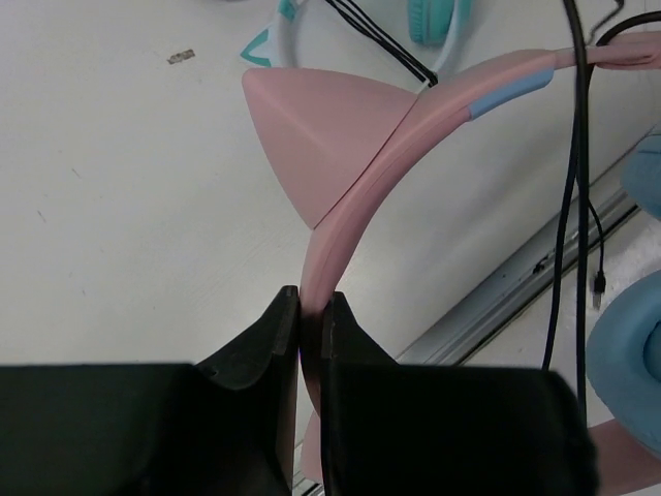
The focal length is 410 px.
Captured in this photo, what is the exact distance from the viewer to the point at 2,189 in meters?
0.463

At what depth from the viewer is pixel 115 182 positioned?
0.439 m

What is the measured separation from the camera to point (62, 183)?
0.450 m

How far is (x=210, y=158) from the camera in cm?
42.3

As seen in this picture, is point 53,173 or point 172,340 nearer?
point 172,340

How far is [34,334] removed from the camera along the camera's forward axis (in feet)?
1.465

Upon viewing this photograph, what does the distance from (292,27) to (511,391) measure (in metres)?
0.442

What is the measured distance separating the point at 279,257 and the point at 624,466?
1.014 ft

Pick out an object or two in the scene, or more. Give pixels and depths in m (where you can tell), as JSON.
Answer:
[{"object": "cable", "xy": [574, 155]}, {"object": "headband", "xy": [351, 207], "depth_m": 0.112}, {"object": "ear cup", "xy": [626, 357], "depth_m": 0.157}]

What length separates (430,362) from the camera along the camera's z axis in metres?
0.378

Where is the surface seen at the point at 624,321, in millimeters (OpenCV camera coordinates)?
(120, 29, 164)

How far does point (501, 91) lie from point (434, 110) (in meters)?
0.017

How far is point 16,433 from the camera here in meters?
0.031

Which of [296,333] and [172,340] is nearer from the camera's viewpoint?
[296,333]

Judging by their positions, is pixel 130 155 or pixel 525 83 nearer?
pixel 525 83

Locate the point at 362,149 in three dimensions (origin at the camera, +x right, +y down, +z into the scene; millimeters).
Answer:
(8, -27, 109)

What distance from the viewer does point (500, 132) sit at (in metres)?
0.376

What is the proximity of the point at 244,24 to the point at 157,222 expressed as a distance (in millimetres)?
228
